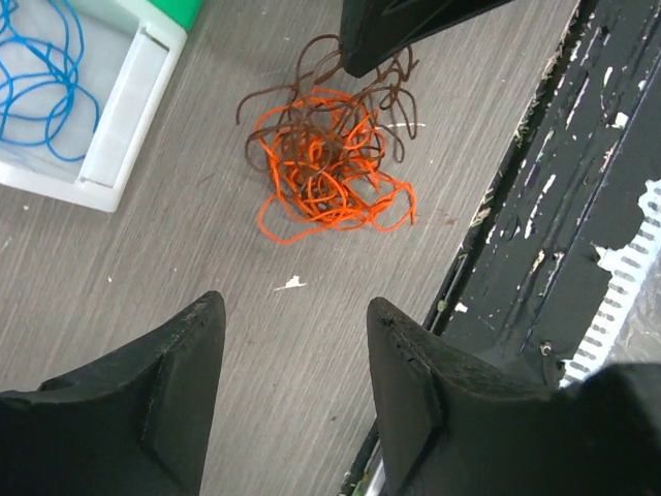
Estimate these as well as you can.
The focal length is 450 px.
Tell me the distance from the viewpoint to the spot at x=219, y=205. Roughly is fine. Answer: 30 cm
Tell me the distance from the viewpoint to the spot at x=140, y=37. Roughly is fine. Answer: 24 cm
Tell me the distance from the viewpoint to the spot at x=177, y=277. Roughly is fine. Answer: 30 cm
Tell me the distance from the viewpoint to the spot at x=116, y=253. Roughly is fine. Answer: 30 cm
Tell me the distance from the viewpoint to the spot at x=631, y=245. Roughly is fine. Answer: 35 cm
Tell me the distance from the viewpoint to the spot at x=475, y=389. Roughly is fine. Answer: 7 cm
